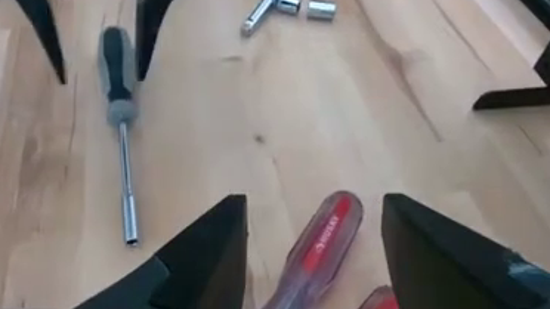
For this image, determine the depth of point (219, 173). 34.3 cm
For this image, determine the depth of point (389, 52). 44.0 cm
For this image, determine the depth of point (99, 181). 33.3 cm
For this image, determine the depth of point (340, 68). 42.2 cm
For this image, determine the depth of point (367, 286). 29.8 cm
